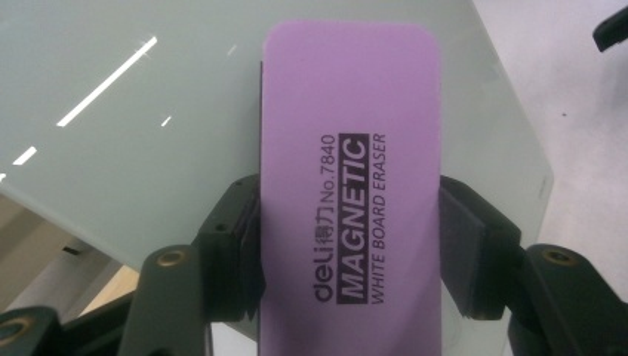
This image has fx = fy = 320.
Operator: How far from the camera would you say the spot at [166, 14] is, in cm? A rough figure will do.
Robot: around 11 cm
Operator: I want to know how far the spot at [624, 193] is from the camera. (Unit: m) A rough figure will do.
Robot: around 0.24 m
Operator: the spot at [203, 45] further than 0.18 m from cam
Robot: no
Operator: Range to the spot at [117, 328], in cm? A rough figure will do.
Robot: around 7 cm
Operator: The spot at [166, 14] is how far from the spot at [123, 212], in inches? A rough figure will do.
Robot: around 3 in
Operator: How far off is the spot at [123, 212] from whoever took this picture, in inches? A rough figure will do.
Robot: around 4 in
